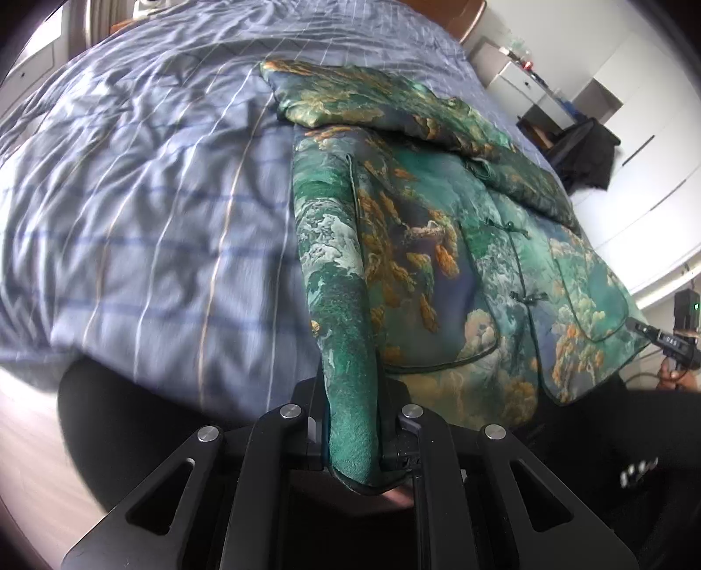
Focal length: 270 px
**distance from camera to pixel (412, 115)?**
0.255 m

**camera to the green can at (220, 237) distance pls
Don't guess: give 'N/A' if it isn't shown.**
N/A

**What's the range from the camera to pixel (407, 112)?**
0.256 m

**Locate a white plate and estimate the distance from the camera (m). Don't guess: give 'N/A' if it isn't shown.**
N/A

